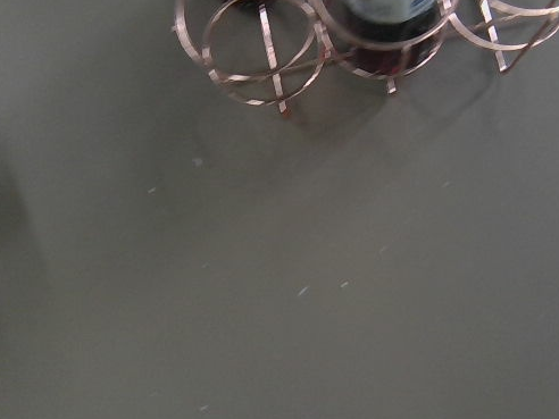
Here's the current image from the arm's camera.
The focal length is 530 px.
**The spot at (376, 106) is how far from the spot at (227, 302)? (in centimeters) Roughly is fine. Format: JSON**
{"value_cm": 19}

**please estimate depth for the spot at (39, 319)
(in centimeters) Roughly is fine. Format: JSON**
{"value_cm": 43}

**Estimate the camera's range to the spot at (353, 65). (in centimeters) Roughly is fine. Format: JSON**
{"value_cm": 40}

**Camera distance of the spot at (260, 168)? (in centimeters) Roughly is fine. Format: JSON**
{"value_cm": 42}

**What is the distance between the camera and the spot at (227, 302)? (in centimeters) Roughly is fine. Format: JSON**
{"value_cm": 42}

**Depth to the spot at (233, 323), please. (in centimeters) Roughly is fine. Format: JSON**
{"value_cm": 42}

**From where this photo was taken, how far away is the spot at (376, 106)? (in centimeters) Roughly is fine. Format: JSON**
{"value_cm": 41}

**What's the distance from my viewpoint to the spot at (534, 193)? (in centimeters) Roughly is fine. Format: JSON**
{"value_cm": 39}

